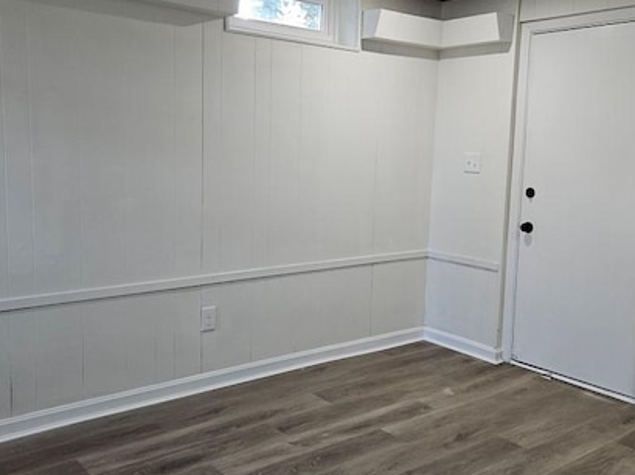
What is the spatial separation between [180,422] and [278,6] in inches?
92.0

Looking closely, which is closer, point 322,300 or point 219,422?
point 219,422

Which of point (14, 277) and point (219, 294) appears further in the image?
point (219, 294)

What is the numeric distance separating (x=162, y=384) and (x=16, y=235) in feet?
3.48

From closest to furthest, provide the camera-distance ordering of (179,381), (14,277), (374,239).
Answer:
(14,277) < (179,381) < (374,239)

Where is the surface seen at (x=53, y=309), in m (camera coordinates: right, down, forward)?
(-1.21, 0.33, 3.17)

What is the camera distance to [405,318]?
4.64 m

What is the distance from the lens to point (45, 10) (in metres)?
3.00

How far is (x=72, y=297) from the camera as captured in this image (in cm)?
320

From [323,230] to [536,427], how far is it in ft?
5.46

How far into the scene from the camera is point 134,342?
135 inches

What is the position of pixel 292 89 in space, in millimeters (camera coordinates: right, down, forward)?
(-138, -844, 3840)

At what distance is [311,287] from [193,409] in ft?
3.39

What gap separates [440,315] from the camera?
4.65m

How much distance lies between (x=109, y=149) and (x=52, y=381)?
3.64 feet

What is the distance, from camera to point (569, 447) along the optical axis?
121 inches

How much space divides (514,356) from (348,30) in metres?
2.30

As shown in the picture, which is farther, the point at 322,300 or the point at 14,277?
the point at 322,300

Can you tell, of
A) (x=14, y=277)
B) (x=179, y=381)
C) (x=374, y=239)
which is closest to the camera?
(x=14, y=277)

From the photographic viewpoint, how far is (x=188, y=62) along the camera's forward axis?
3427mm

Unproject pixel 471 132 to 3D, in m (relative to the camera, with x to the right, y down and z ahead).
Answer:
(1.01, -0.69, 4.34)

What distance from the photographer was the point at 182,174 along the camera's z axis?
11.4 ft

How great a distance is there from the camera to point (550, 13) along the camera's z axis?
3.86 m
